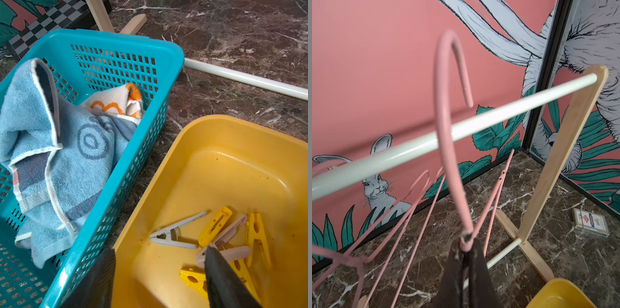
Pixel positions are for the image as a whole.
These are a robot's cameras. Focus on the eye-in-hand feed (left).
how about the yellow tub at column 246, row 164, is it farther than 47 cm from the camera
[a] No [b] Yes

a

how about the teal basket at column 116, row 40, is it farther than 32 cm from the camera
[a] Yes [b] No

b

how about the towels at column 73, row 159, is it farther than 30 cm from the camera
[a] Yes [b] No

b

how about the point at column 43, row 78, is it farther than 10 cm from the camera
[a] Yes [b] No

a

